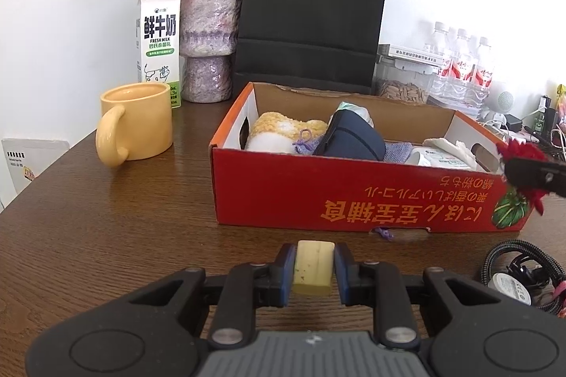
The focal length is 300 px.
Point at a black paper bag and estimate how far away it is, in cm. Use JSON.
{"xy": [313, 2], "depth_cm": 45.8}
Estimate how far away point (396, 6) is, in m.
0.56
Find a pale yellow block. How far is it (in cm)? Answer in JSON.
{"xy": [315, 256], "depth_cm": 13.5}
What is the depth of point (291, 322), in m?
0.17
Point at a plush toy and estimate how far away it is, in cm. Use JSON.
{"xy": [273, 133], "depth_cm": 28.9}
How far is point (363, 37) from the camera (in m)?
0.48
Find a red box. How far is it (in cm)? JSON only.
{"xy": [258, 188], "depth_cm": 22.0}
